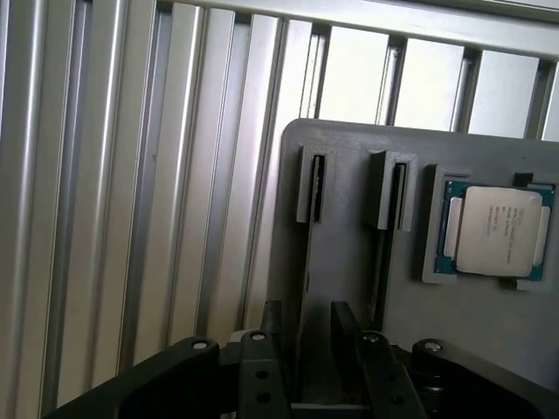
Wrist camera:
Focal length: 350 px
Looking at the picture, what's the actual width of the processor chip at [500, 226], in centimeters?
3.8
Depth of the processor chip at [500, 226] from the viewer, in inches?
6.4
